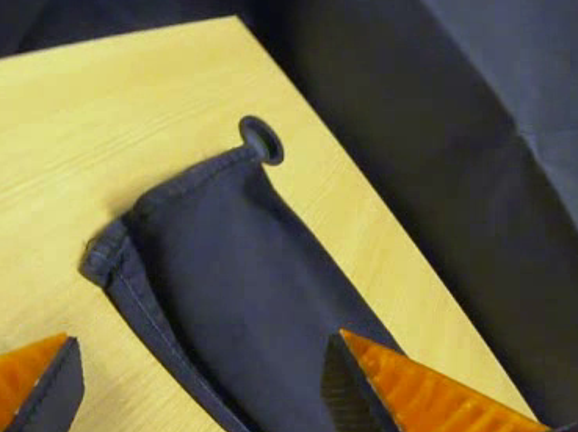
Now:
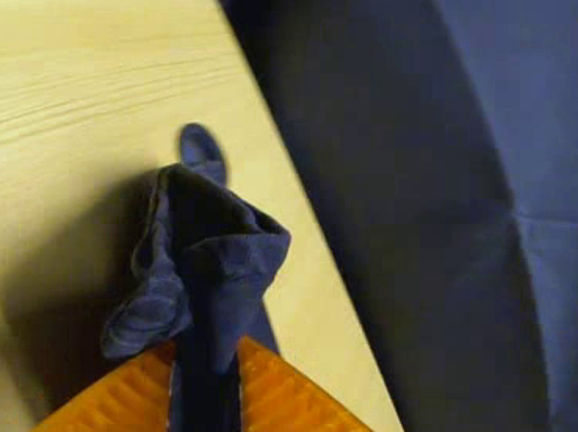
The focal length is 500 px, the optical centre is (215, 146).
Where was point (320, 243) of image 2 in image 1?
[371, 194]
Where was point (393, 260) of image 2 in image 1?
[438, 194]
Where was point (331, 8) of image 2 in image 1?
[330, 6]
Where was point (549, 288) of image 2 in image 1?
[572, 190]
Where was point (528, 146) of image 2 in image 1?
[515, 77]
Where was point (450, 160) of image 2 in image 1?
[456, 102]
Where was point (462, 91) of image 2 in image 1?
[449, 46]
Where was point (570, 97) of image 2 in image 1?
[537, 31]
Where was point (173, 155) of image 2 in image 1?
[243, 138]
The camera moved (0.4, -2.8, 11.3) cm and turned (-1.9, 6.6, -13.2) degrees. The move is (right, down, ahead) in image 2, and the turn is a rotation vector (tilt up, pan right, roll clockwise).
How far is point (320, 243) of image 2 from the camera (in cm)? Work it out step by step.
Match in image 1: (371, 194)
Lens distortion: too large to triangulate
Estimated depth ≈ 44.4 cm
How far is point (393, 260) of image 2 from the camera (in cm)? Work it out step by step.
Match in image 1: (438, 194)
Lens distortion: too large to triangulate
Estimated depth ≈ 43.5 cm
